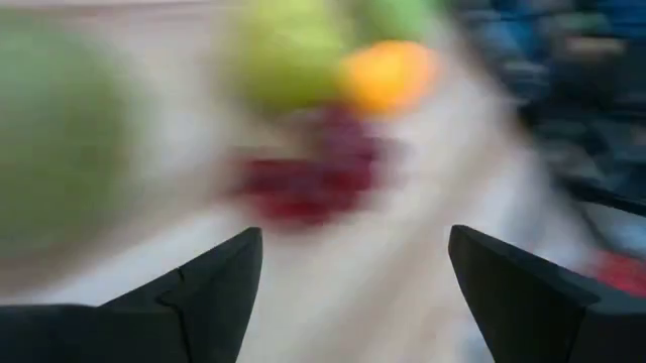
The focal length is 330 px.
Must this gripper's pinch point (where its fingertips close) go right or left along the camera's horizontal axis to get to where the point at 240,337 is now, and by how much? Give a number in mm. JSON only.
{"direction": "left", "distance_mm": 33}

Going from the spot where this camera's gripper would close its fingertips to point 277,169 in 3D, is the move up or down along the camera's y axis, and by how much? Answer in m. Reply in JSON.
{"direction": "up", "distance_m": 0.027}

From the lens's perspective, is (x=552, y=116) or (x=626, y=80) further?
(x=552, y=116)

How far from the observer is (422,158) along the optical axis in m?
0.336

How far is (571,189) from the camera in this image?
53.0cm

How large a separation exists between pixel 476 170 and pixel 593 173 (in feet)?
0.868

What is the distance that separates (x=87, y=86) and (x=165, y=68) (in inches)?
1.75

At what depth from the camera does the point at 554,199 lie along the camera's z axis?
535mm

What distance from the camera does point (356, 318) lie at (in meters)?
0.209

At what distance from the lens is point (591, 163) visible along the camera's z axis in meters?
0.514

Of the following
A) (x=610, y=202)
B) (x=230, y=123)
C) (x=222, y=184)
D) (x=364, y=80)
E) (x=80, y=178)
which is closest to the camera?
(x=80, y=178)

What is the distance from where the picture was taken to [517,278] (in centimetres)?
7.4

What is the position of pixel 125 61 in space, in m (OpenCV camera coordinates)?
(-0.113, -0.070, 0.183)

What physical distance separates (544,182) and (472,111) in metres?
0.192

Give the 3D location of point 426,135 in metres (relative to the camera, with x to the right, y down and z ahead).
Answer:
(0.111, -0.054, 0.360)

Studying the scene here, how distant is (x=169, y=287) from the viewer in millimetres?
65

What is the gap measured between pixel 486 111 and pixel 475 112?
4.3 centimetres

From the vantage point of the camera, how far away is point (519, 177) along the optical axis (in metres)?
0.478

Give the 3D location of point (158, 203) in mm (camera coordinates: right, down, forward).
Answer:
(-84, 9, 164)

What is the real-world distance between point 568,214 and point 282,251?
0.555 metres

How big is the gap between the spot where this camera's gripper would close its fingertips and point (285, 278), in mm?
94

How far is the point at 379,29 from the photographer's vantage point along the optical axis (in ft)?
1.022

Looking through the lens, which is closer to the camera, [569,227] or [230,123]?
[230,123]

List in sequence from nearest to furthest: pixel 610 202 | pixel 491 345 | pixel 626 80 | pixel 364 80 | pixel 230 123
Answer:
pixel 491 345 < pixel 230 123 < pixel 364 80 < pixel 626 80 < pixel 610 202

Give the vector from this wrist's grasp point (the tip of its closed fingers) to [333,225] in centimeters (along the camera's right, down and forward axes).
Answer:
(-0.5, 0.9, 11.8)

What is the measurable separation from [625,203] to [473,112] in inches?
10.86

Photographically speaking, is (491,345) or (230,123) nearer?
(491,345)
